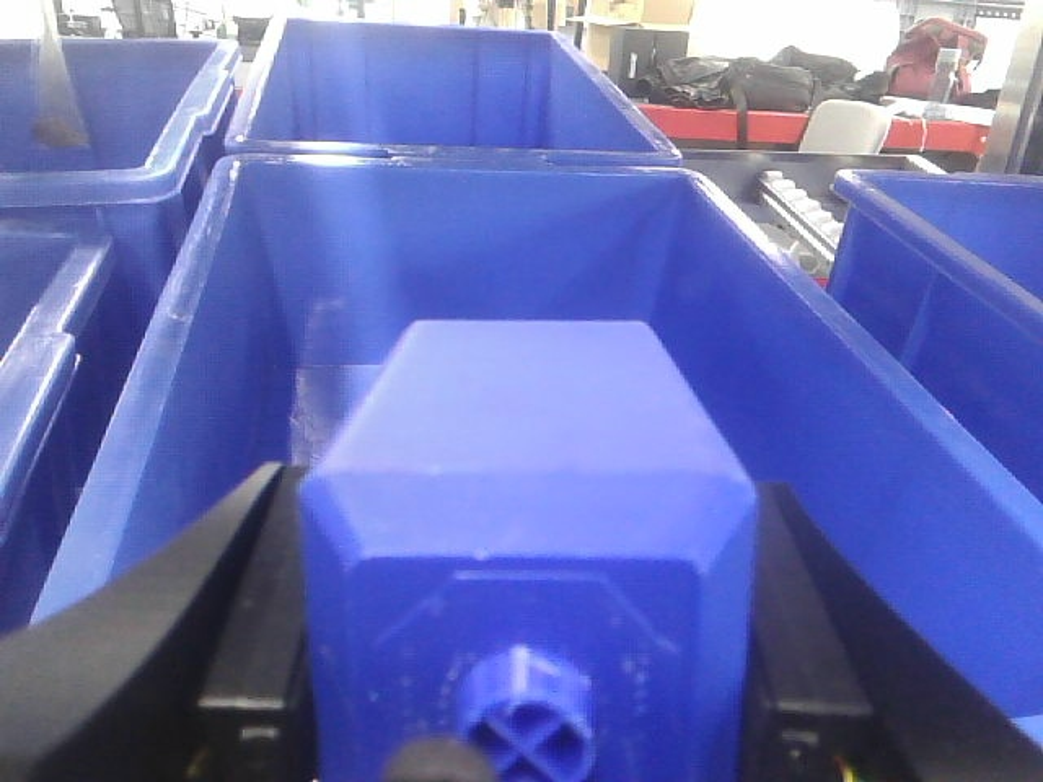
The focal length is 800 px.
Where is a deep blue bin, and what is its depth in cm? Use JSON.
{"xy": [939, 269], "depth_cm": 52.7}
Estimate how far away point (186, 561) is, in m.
0.09
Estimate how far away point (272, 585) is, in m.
0.09
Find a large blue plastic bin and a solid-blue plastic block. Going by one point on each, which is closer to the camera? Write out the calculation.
Large blue plastic bin: at (356, 88), depth ≈ 97.7 cm
Solid-blue plastic block: at (530, 487), depth ≈ 7.5 cm
Depths: 7.5 < 97.7
Closer to the camera: solid-blue plastic block
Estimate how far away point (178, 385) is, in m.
0.35
